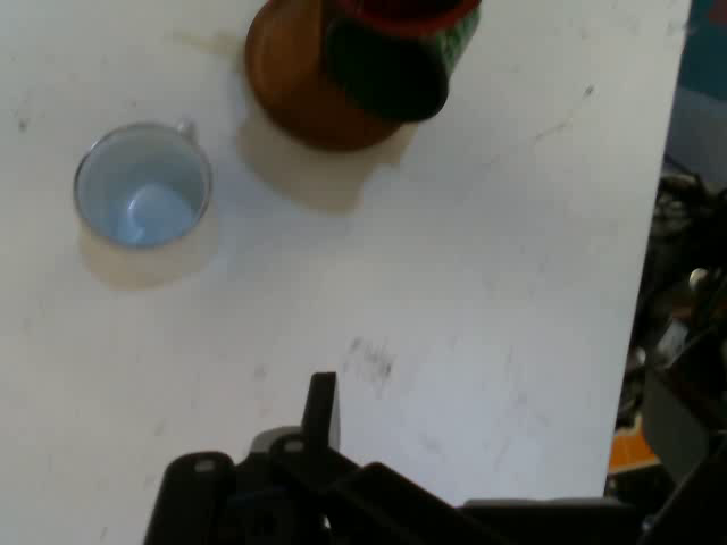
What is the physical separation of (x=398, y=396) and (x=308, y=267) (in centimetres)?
11.9

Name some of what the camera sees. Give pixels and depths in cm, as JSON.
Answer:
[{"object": "green mug", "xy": [392, 67], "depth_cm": 48.5}, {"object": "white mug", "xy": [143, 201], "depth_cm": 53.3}]

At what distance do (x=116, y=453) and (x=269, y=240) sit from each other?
188 millimetres

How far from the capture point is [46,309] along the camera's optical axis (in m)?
0.507

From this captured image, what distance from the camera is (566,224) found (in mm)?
546

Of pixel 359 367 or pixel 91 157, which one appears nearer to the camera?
pixel 91 157

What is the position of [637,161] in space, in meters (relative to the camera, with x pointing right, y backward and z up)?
(0.222, -0.563, 0.090)

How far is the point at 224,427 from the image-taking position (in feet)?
1.607

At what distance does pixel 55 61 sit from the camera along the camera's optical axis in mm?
565

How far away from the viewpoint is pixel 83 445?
482mm

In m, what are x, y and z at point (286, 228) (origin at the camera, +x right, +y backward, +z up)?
(-0.060, -0.535, 0.034)

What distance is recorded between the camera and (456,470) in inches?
19.27

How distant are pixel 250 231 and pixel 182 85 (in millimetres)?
139

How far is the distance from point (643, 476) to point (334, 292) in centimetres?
57.1

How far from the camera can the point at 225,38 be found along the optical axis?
578mm

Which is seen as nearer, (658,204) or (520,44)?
(520,44)

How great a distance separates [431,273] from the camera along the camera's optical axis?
530 millimetres

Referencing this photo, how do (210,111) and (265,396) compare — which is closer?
(265,396)
